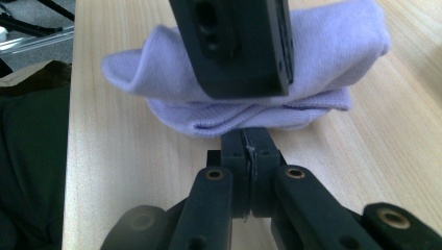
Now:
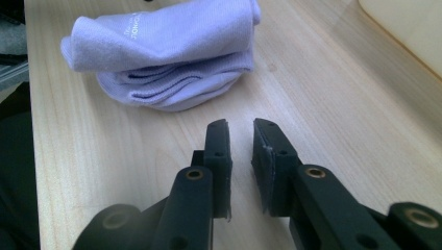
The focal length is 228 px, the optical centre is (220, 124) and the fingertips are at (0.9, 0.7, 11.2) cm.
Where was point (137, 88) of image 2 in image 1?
[195, 114]
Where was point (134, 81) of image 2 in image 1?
[194, 106]
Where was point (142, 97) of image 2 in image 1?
[203, 127]
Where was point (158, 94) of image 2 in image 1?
[221, 124]
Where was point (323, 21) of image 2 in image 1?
[411, 63]
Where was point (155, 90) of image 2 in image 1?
[217, 119]
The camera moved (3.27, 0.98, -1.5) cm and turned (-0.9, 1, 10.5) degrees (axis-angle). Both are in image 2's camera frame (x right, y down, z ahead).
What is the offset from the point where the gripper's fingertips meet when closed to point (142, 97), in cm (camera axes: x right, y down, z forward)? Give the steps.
Same point in image 1: (203, 127)
Lens distortion: small
Corrected for the turn = (203, 127) rotated by (0.9, -1, -10.5) degrees = (200, 127)
Shift in x = 200 − 142 = 58 px
Pixels from centre = 200 − 220 = -20 px
Depth = (focal length × move right − pixels from centre × move ahead) ÷ shift = (228 × 3.27 − (-20) × (-1.5)) ÷ 58 = (745.56 − 30) ÷ 58 = 715.56 ÷ 58 = 12.3 cm
Right of the camera = (x − centre x) × depth ÷ focal length = (142 − 220) × 12.3 ÷ 228 = -4.2 cm
Down from the camera = (y − centre y) × depth ÷ focal length = (97 − 124) × 12.3 ÷ 228 = -1.5 cm
From the fingertips = (right, down, depth) − fingertips = (-4.2, -1.5, 12.3) − (0.9, 0.7, 11.2) = (-5.1, -2.2, 1.1) cm
Would the fingertips close on that exact spot? no
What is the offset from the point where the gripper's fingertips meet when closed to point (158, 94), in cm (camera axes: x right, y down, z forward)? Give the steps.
Same point in image 1: (221, 124)
Lens distortion: small
Corrected for the turn = (221, 124) rotated by (0.9, -1, -10.5) degrees = (217, 121)
Shift in x = 217 − 158 = 59 px
Pixels from centre = 217 − 220 = -3 px
Depth = (focal length × move right − pixels from centre × move ahead) ÷ shift = (228 × 3.27 − (-3) × (-1.5)) ÷ 59 = (745.56 − 4.5) ÷ 59 = 741.06 ÷ 59 = 12.6 cm
Right of the camera = (x − centre x) × depth ÷ focal length = (158 − 220) × 12.6 ÷ 228 = -3.4 cm
Down from the camera = (y − centre y) × depth ÷ focal length = (94 − 124) × 12.6 ÷ 228 = -1.7 cm
From the fingertips = (right, down, depth) − fingertips = (-3.4, -1.7, 12.6) − (0.9, 0.7, 11.2) = (-4.3, -2.4, 1.4) cm
Would the fingertips close on that exact spot? no
